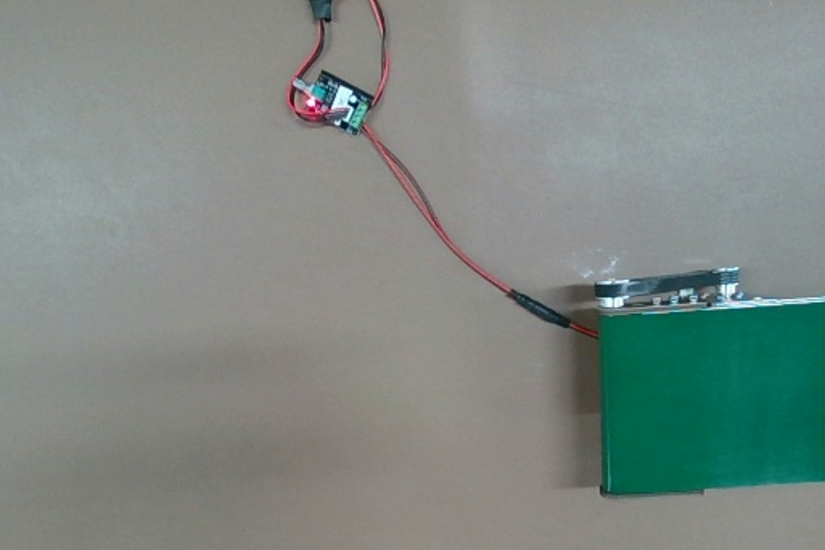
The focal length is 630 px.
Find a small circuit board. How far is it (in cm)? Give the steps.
Location: (335, 95)
Endpoints: (311, 89), (364, 116)
Apparent size = sqrt((364 - 311)**2 + (116 - 89)**2) = 59 px
Physical size ~ 4.9 cm
Depth = focal length * physical size / apparent size = 630 * 4.9 / 59 = 52.3 cm
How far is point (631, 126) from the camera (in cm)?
51.9
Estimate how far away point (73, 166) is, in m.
0.543
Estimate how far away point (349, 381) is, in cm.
57.2
